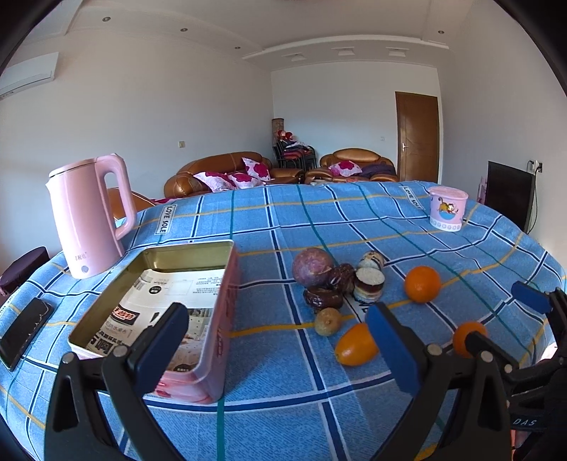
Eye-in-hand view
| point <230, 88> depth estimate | 2.90 m |
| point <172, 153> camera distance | 2.33 m |
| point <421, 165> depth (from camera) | 3.31 m |
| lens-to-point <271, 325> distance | 0.20 m |
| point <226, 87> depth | 2.83 m |
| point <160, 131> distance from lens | 2.10 m |
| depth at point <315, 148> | 4.06 m |
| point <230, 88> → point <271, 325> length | 3.87 m |
